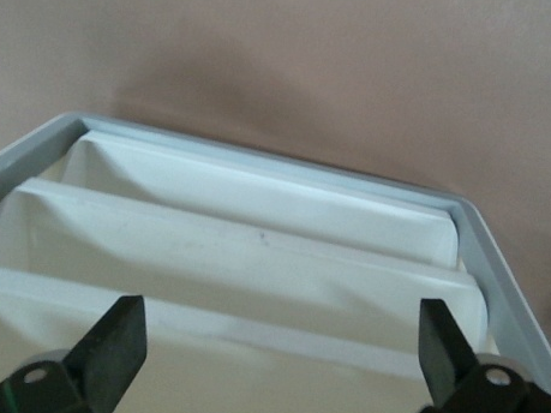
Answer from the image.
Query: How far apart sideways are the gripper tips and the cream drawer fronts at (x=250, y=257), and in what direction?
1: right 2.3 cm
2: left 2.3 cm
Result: 2
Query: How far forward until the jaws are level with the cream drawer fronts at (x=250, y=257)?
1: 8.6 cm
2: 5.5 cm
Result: 1
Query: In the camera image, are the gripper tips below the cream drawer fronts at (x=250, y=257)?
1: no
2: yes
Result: 2
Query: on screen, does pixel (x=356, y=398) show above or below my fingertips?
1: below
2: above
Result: 1
